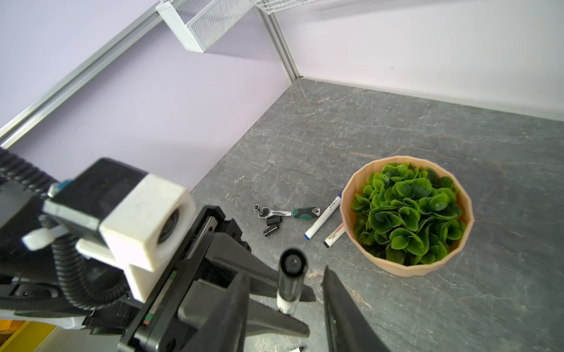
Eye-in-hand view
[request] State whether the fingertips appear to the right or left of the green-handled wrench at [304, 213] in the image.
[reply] Left
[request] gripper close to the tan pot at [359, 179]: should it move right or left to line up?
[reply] Right
